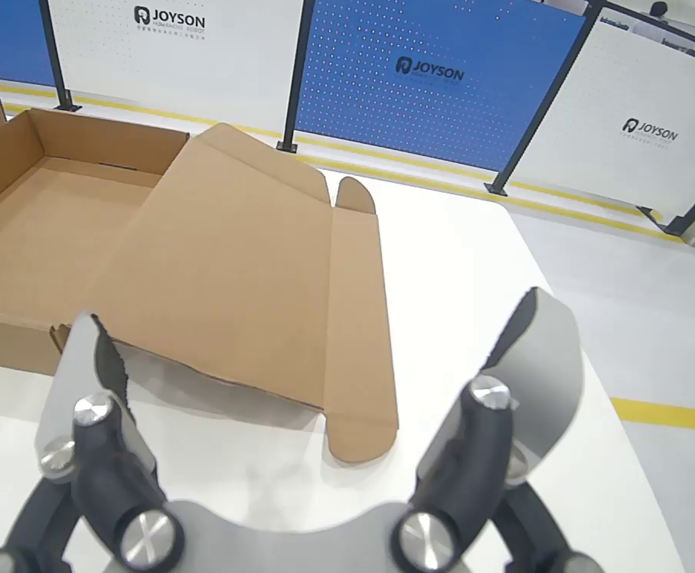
Could you estimate how far the point at x=239, y=243 is from the camera? (Unit: mm)
Answer:
354
Could you estimate how far the point at x=543, y=343 is from the camera? (Unit: mm)
Answer:
90
Could you estimate how far the point at x=128, y=160 is from the camera? (Unit: mm)
Answer:
455
Could you estimate how far the point at x=538, y=187 is from the camera? (Unit: mm)
Answer:
2787
Could you estimate how far the point at x=213, y=86 is from the camera? (Unit: mm)
Answer:
2198
Could you estimate how far the point at x=611, y=96 is from the camera? (Unit: mm)
Answer:
2254
What's the straight distance from the point at x=543, y=343 over to the point at x=213, y=86? (Unit: mm)
Answer:
2610
